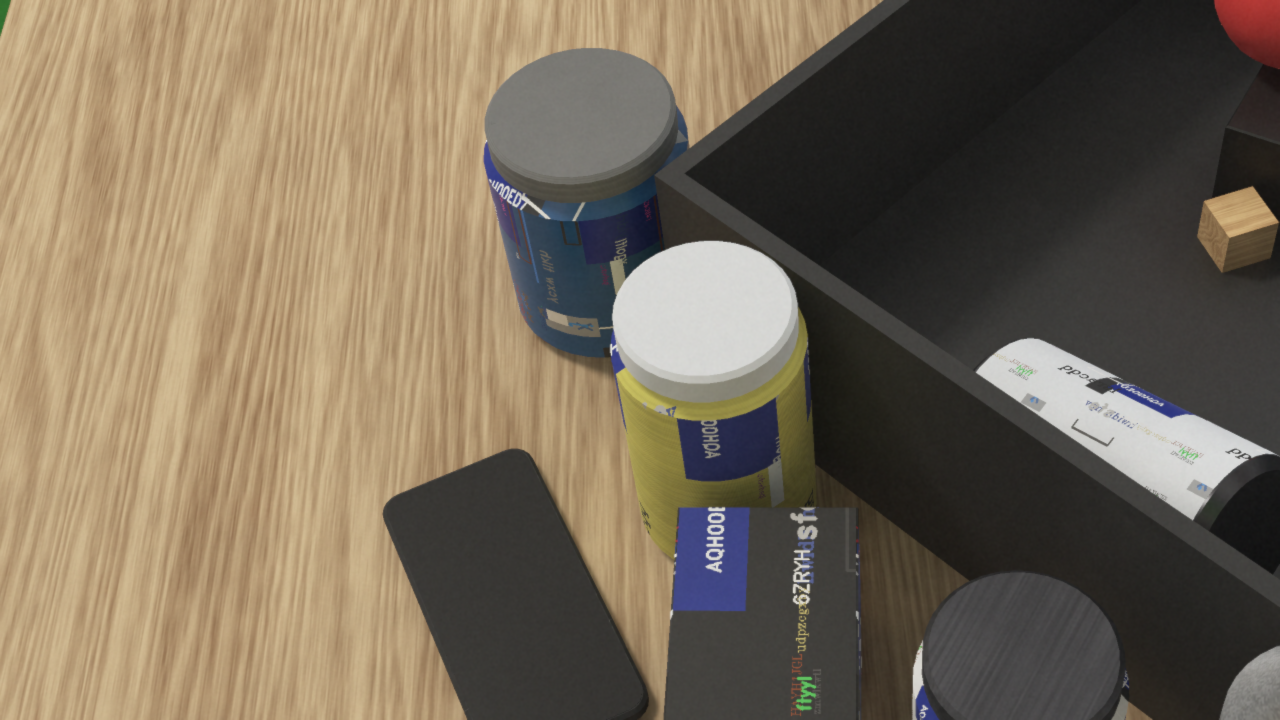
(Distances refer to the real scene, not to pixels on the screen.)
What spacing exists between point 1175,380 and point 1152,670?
0.160 metres

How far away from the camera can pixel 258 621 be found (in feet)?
2.522

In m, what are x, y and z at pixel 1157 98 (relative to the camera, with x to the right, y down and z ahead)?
(0.248, -0.125, 0.894)

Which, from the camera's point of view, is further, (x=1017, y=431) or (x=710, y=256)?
(x=710, y=256)

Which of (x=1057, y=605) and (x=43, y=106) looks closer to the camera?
(x=1057, y=605)

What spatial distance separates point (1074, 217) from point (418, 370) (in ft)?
1.007

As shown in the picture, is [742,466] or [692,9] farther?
[692,9]

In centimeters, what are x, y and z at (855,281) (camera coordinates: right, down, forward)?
(9.7, -3.5, 84.4)

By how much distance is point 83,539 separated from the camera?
0.804 m

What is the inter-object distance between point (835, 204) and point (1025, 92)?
0.447ft

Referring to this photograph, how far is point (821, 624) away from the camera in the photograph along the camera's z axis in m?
0.652

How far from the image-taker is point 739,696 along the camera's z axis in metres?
0.638

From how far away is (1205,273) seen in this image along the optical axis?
82.5 centimetres

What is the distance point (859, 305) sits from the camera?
683 mm

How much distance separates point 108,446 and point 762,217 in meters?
0.309

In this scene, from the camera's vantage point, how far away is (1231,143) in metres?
0.816

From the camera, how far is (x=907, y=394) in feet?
2.259
